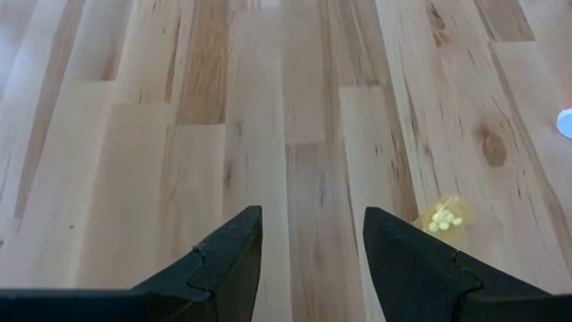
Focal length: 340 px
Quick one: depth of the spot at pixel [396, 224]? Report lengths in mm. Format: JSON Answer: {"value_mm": 91}
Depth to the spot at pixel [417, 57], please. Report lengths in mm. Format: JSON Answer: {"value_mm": 284}
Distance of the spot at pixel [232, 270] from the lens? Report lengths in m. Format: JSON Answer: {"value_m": 0.066}
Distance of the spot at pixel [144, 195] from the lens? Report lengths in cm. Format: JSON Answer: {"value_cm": 23.4}
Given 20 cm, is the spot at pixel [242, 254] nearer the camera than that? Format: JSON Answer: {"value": true}
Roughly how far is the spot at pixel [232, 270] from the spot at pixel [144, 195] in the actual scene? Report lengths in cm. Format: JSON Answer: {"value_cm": 19.0}
